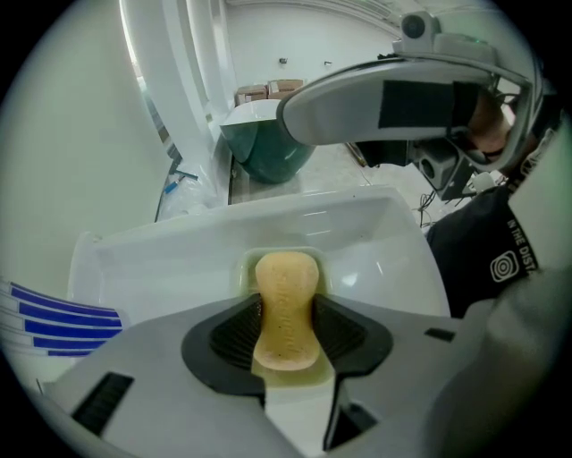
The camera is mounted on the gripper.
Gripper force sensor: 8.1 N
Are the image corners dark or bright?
Dark, from lens vignetting
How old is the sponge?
Can't tell from the photo
When you look at this picture and think about how far things are from the camera, which would you say is nearer, point <352, 152> or point <305, 288>?
Point <305, 288>.
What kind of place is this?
An indoor room with white walls
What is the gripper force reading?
8.1 N
Can you tell how far the point seen at <243, 270> is from the camera?
117 millimeters.
